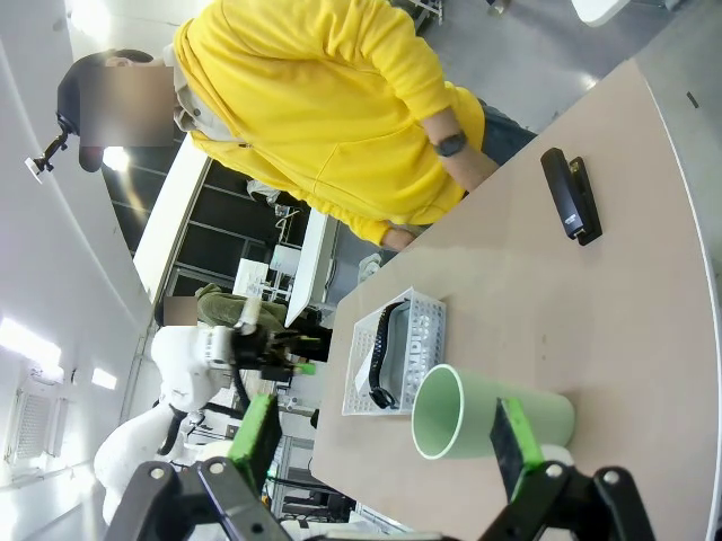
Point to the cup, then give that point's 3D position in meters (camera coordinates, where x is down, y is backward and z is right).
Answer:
(485,411), at (0.112, -0.322, 0.105)

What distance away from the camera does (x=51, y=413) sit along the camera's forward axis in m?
2.324

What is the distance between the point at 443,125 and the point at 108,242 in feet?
11.133

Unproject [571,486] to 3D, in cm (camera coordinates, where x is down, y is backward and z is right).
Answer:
(5.6, -9.0, 5.7)

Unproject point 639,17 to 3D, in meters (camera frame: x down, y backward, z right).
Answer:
(-1.219, -1.283, 1.290)

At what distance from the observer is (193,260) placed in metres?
5.629

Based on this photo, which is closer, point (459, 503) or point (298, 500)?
point (459, 503)

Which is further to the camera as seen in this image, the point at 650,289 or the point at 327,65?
the point at 327,65

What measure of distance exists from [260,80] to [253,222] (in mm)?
5592

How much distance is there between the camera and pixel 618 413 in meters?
0.323

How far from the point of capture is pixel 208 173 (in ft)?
19.055

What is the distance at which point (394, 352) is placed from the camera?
2.236 feet

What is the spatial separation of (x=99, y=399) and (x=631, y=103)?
4.468 meters

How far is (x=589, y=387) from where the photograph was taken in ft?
1.207

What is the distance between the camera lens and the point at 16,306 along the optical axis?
5.907 feet

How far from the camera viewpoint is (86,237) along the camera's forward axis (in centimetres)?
261.5

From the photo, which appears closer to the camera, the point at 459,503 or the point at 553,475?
the point at 553,475

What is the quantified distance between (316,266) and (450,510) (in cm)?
166.8
